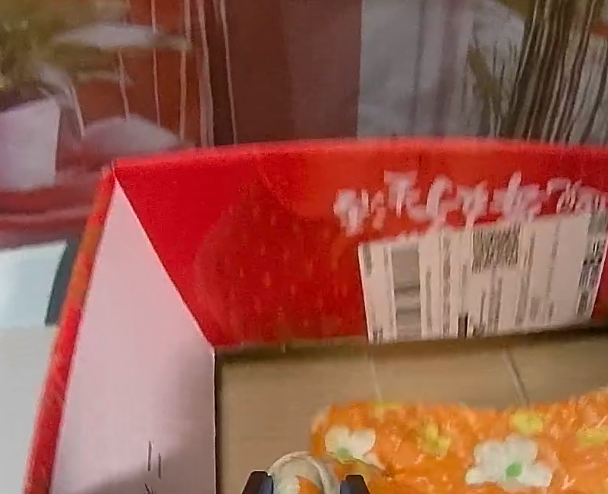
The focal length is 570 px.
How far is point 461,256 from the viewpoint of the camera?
263mm

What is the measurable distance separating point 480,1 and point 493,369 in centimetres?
31.5

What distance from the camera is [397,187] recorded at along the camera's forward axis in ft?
0.78

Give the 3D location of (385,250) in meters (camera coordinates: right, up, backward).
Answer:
(0.037, -0.001, -0.258)

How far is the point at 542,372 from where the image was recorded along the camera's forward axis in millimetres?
287

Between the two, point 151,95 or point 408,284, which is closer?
point 408,284

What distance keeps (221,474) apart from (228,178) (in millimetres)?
134

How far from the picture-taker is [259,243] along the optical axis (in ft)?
0.82

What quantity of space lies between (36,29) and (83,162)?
13.6 centimetres

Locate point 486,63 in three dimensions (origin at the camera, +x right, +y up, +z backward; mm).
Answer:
(160, 169, -473)

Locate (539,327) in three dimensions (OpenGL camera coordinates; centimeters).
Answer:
(13.1, -4.1, -29.6)

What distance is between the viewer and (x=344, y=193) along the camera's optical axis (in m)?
0.24

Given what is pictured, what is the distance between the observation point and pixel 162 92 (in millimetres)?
466

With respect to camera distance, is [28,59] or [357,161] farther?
[28,59]

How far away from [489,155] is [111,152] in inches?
14.39

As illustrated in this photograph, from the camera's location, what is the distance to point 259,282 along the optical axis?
265 mm

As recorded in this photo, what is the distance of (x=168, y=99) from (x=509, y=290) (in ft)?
1.08

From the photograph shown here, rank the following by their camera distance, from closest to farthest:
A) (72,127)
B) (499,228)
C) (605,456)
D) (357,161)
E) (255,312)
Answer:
1. (605,456)
2. (357,161)
3. (499,228)
4. (255,312)
5. (72,127)

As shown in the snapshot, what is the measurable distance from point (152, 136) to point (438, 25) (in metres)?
0.27

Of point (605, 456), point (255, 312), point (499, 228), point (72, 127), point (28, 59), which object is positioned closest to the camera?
point (605, 456)

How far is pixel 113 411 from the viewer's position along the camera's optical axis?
0.17 m

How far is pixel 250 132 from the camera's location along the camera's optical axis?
511mm
